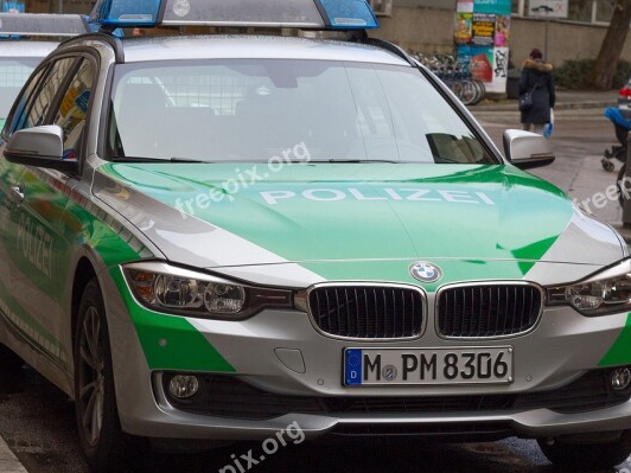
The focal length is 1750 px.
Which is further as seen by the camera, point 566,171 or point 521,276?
point 566,171

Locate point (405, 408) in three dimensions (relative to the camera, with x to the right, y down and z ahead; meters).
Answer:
(0.28, 0.54, 5.50)

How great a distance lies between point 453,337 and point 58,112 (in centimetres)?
252

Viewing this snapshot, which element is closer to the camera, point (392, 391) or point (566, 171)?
point (392, 391)

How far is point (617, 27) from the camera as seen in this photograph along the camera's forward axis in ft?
178

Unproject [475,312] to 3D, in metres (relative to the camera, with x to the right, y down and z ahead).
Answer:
(0.50, 0.24, 5.49)

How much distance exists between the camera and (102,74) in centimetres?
687

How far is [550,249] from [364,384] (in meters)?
0.83

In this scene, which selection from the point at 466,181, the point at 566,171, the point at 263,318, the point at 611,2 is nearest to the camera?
the point at 263,318

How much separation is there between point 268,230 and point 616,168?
67.4 ft

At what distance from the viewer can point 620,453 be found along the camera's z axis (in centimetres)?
618

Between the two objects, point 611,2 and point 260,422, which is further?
point 611,2

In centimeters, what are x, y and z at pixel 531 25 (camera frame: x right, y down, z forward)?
(746, -728, 6042)

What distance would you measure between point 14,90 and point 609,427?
7.19 m

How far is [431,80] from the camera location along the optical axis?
729 centimetres

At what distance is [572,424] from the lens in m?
5.69

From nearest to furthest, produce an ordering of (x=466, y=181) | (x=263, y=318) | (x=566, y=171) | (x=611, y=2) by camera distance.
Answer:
(x=263, y=318) → (x=466, y=181) → (x=566, y=171) → (x=611, y=2)

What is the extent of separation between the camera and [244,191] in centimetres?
601

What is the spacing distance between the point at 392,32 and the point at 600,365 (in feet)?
163

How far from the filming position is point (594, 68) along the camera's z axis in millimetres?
56355

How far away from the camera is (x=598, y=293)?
5.73m

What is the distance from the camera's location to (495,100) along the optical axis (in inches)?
1769

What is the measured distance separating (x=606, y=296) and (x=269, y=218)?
1.13m
